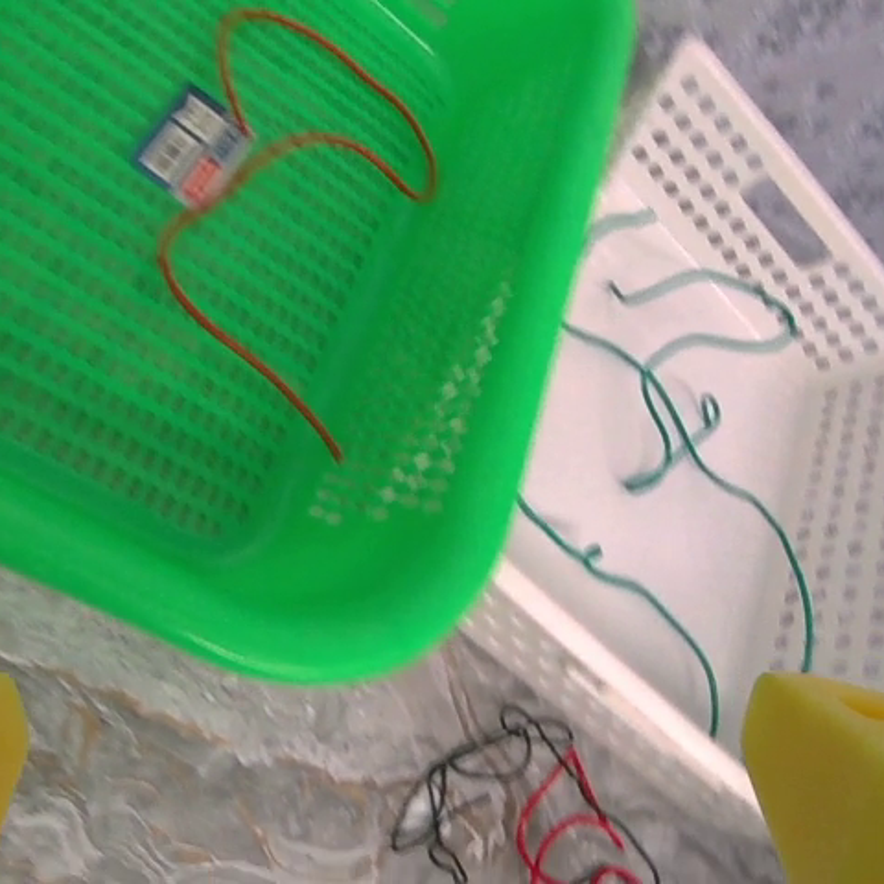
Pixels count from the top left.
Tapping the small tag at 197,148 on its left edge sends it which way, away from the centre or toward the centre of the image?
Toward the centre.
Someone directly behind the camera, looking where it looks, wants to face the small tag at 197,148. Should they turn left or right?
Left.
